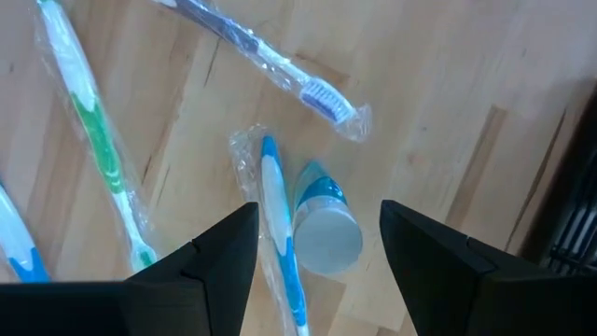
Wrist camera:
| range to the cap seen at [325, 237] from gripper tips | 0.012 m |
